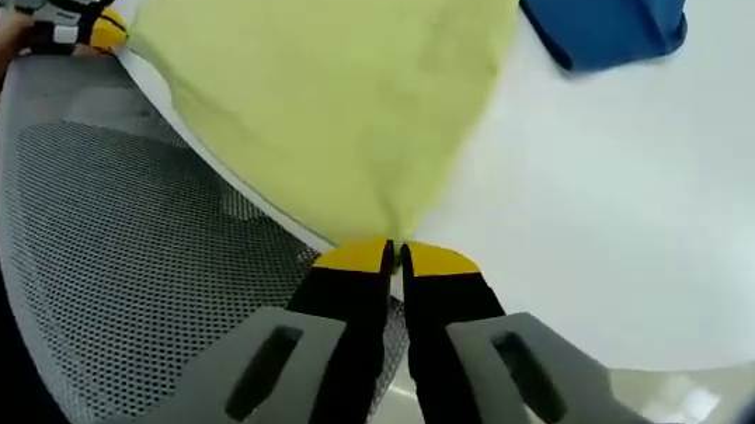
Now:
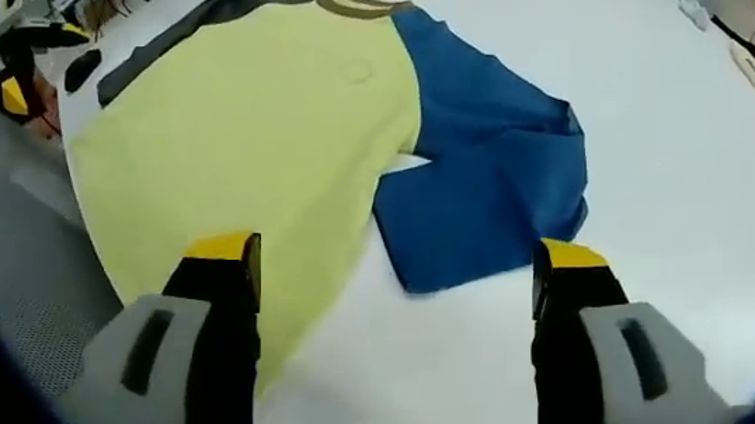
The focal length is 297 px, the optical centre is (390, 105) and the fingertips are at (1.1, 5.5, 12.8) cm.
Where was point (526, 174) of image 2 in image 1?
out of view
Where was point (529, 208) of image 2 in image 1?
[649, 5]
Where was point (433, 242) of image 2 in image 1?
[581, 26]
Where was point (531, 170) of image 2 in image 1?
out of view
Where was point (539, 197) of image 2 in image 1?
out of view
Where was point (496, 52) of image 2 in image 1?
out of view
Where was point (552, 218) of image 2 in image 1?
[664, 18]
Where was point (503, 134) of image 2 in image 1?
out of view
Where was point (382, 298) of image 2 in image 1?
[544, 81]
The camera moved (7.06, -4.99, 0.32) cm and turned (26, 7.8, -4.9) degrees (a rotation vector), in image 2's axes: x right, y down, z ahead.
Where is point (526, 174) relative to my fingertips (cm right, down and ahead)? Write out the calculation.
Same point in image 1: out of view, so can't triangulate
Estimated depth ≈ 19.0 cm
Right of the camera ≈ 9.7 cm
Down from the camera ≈ 4.9 cm
Offset = (right, down, depth) − fingertips = (9.7, 4.9, 19.0) − (1.1, 5.5, 12.8) = (8.6, -0.6, 6.2) cm
Would the fingertips close on that exact spot? no
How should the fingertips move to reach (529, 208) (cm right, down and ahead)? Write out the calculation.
Same point in image 1: (649, 5)
Lens distortion: too large to triangulate
Estimated depth ≈ 17.4 cm
Right of the camera ≈ 9.3 cm
Down from the camera ≈ 6.9 cm
Offset = (right, down, depth) − fingertips = (9.3, 6.9, 17.4) − (1.1, 5.5, 12.8) = (8.2, 1.4, 4.6) cm
Would the fingertips close on that exact spot? no
